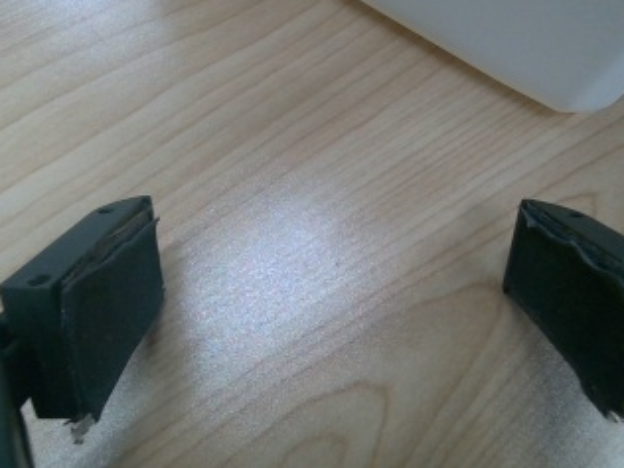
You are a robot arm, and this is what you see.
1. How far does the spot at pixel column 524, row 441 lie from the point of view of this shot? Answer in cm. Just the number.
8.8
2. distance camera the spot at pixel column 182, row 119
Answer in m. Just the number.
0.119
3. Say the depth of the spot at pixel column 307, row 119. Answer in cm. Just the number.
12.1
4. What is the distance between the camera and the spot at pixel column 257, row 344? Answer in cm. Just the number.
9.4
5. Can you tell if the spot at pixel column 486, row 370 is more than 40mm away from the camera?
yes
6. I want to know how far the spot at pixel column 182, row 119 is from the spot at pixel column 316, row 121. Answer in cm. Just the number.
3.8
